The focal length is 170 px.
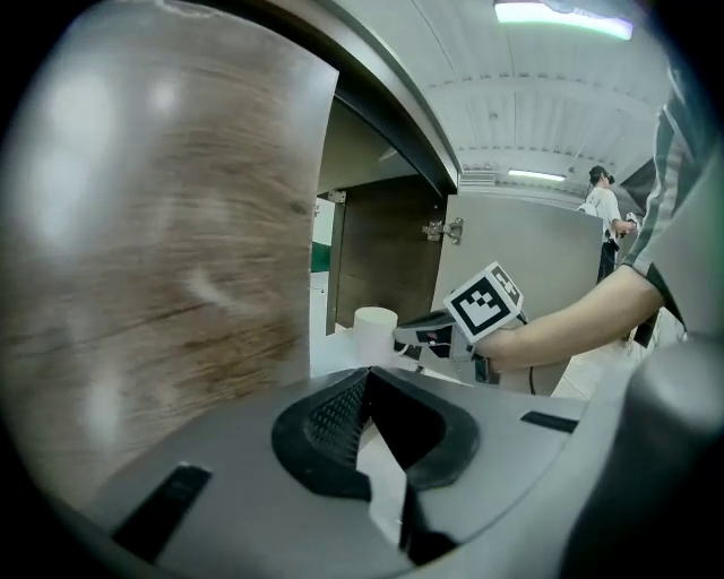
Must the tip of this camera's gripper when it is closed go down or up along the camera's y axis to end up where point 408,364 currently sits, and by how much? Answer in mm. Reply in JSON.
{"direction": "down", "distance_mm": 168}

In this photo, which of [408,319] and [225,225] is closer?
[225,225]

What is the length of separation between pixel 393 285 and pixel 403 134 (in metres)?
0.396

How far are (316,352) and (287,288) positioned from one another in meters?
0.406

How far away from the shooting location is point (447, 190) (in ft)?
1.178

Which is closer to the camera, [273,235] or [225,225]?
[225,225]

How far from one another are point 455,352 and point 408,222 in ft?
1.232

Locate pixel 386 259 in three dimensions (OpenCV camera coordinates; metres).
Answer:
(0.065, -0.087, 0.526)

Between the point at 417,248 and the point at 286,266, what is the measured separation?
1.335ft

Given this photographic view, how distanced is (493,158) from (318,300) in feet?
12.999

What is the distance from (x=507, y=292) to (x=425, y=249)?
29.8 cm

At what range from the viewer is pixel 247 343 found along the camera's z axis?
96mm

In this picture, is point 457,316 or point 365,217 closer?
point 457,316

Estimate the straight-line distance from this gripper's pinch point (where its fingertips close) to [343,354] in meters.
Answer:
0.396

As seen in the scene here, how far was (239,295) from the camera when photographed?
89mm

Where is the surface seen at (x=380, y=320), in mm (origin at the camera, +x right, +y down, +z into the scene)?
(28, 61, 308)

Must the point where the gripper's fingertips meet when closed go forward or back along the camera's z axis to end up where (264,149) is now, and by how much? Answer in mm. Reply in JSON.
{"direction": "back", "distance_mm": 33}

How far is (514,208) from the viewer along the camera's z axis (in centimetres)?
27.3

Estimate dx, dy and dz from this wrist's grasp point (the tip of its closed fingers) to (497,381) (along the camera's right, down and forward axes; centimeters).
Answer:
(18.3, 8.4, 8.3)

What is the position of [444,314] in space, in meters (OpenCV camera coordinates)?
(0.121, 0.043, 0.248)

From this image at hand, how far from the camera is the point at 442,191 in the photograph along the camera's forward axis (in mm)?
341

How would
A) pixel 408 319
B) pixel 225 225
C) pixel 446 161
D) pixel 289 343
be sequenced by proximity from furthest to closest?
pixel 408 319 → pixel 446 161 → pixel 289 343 → pixel 225 225

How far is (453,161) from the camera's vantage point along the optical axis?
0.315 meters

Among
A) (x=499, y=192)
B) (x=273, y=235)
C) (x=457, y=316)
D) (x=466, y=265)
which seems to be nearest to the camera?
(x=273, y=235)

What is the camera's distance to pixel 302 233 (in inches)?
4.45

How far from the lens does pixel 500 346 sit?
179 mm

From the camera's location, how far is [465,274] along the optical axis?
36.3cm
